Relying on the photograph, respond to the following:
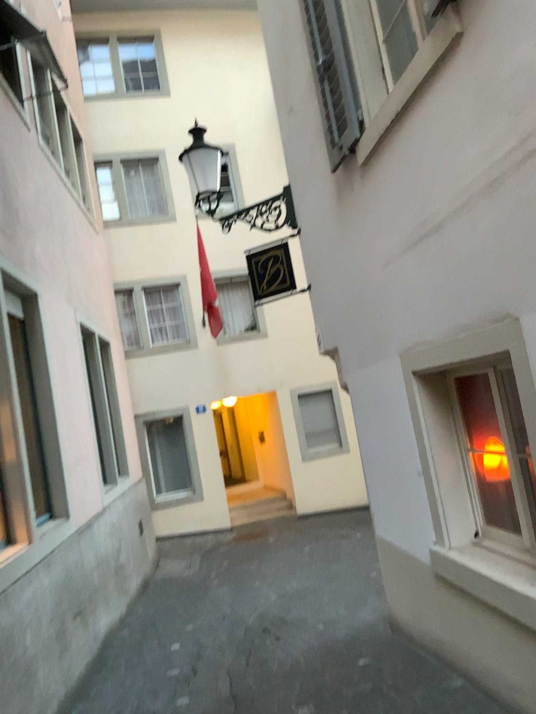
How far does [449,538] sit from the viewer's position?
3418 mm

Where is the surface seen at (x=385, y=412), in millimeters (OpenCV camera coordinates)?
(782, 419, 3943)

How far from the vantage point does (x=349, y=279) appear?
4.34 m

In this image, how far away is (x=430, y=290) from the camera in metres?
3.06

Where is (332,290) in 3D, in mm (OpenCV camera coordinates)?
(531, -480, 4844)

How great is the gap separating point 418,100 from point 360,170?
2.94 feet

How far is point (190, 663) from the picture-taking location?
4875 mm

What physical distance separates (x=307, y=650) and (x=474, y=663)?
1775 mm

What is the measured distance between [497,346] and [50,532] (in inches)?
148

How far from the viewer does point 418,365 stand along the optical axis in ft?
10.7

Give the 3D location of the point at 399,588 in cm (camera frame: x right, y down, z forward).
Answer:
(94, 169, 423)

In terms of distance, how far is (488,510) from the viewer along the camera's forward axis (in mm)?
3564

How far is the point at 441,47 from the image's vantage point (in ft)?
8.54

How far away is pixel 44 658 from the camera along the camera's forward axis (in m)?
4.04

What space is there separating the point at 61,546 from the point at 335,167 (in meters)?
3.53

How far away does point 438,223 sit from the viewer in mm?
2863

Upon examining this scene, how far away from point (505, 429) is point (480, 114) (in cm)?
135

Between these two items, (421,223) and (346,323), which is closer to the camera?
(421,223)

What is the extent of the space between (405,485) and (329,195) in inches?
83.6
